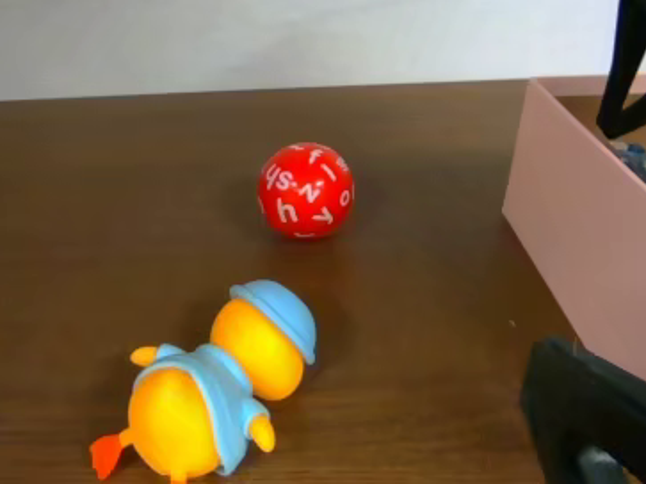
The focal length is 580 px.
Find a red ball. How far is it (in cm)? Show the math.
Location: (306, 189)
Endpoints: (258, 190), (353, 190)
Span in the image = 353 - 258 = 95 px
Real span ≈ 6.2 cm
Depth = focal length × real span / span in the image = 580 × 6.2 / 95 = 37.9 cm
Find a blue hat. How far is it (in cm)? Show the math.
Location: (274, 299)
Endpoints: (249, 283), (315, 341)
Span in the image = √((315 - 249)² + (341 - 283)²) = 88 px
Real span ≈ 4.3 cm
Depth = focal length × real span / span in the image = 580 × 4.3 / 88 = 28.3 cm
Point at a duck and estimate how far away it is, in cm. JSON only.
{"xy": [194, 410], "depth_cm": 23.9}
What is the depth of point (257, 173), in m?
0.49
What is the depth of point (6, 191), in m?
0.48
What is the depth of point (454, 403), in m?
0.28
